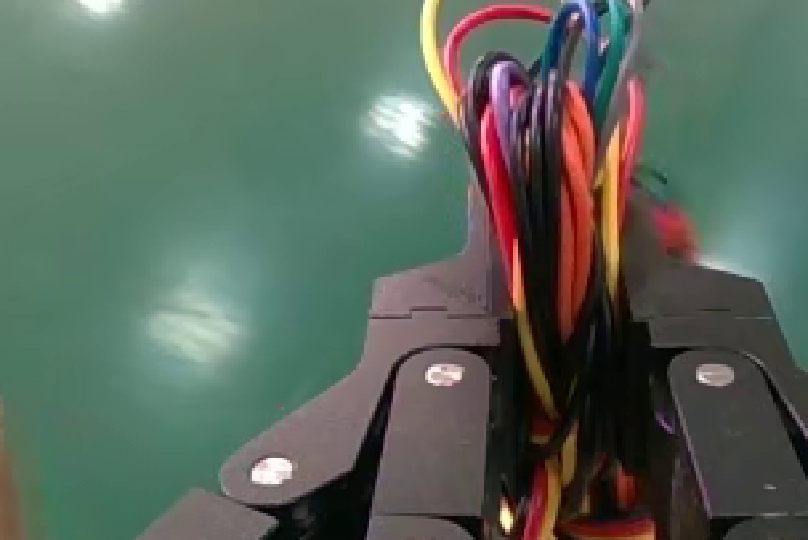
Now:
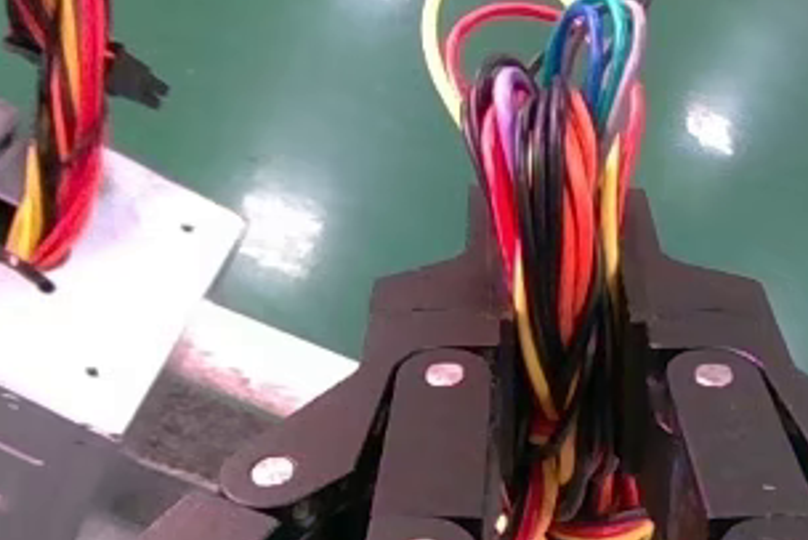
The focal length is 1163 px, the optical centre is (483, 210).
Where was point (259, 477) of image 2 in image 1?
on the gripper
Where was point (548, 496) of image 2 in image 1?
moved
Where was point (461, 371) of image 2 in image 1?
on the gripper
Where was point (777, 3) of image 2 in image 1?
out of view
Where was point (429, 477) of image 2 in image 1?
on the gripper
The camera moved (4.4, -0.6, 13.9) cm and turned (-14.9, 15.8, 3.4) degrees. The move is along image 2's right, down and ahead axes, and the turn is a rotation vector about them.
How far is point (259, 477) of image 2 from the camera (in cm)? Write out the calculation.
Match in image 1: it moves with the camera, so can't triangulate
Estimated depth ≈ 10.0 cm
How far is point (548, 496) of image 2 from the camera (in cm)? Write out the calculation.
Match in image 1: it moved, so can't triangulate
Estimated depth ≈ 13.9 cm
